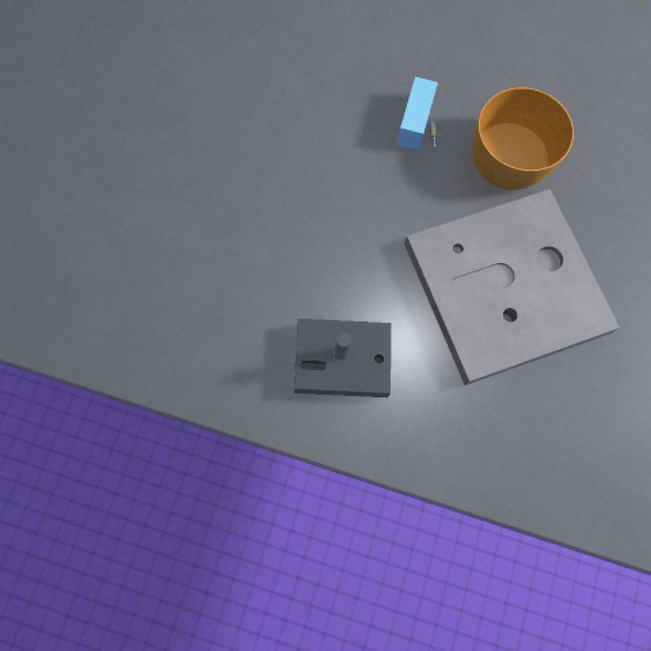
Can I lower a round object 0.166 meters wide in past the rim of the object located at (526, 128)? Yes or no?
no

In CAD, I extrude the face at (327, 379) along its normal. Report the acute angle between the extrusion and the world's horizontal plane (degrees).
90 degrees

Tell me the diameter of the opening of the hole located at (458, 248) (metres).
0.012 meters

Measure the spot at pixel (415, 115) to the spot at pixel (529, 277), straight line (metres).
0.231 meters

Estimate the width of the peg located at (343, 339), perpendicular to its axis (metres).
0.015 meters

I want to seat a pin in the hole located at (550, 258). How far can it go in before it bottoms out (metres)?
0.009 meters

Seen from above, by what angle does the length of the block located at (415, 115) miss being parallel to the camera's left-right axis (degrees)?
74 degrees

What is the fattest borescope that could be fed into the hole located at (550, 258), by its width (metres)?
0.030 meters

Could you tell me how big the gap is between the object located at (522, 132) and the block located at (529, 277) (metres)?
0.012 meters

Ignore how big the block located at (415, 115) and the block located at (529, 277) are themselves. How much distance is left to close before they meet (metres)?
0.108 meters

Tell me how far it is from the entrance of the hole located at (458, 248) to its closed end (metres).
0.009 meters

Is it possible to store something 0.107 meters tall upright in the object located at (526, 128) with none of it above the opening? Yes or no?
no

